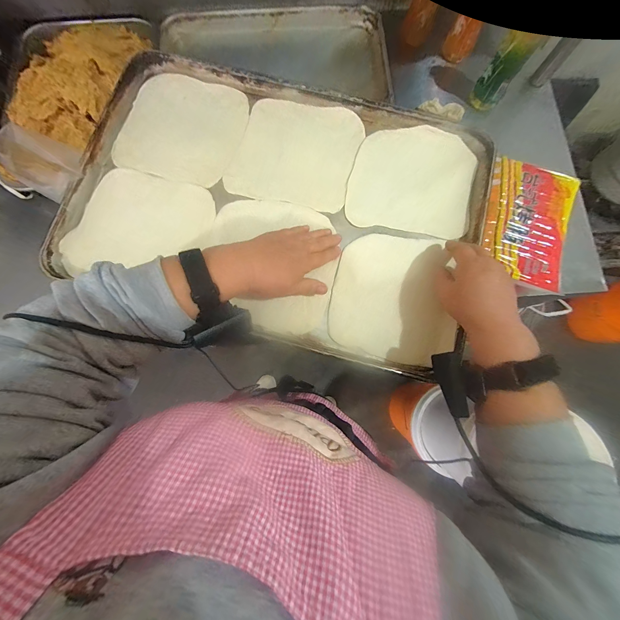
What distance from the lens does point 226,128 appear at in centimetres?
43.3

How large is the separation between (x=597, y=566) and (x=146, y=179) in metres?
0.632

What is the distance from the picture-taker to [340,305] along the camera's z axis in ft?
1.276

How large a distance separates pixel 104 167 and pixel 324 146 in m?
0.357

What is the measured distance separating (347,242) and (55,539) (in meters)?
0.393

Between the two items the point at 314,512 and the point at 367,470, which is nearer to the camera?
the point at 314,512

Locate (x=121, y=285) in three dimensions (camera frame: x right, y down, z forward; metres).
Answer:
(-0.170, -0.022, 0.238)

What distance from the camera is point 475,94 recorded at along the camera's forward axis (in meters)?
0.625

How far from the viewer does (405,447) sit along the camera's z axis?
1.120m

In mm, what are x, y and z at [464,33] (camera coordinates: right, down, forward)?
(357, -638, 611)

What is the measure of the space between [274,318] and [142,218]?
9.81 inches

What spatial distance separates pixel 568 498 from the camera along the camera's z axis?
0.211 metres

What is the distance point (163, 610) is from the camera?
0.117 metres

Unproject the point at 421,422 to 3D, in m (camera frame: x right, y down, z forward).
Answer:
(0.387, 0.391, 0.919)

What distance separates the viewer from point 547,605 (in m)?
0.177

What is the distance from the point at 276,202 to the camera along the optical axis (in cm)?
40.8

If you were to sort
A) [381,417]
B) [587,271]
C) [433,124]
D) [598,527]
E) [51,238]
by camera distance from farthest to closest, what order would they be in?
[381,417] > [587,271] > [433,124] > [51,238] > [598,527]

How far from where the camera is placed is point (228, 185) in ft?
1.370

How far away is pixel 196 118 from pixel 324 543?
565 mm

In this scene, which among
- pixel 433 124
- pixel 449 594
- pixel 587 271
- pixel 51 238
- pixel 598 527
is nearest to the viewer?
pixel 449 594

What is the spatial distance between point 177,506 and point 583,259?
2.716ft

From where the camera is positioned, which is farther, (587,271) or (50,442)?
(587,271)

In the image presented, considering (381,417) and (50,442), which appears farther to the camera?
(381,417)
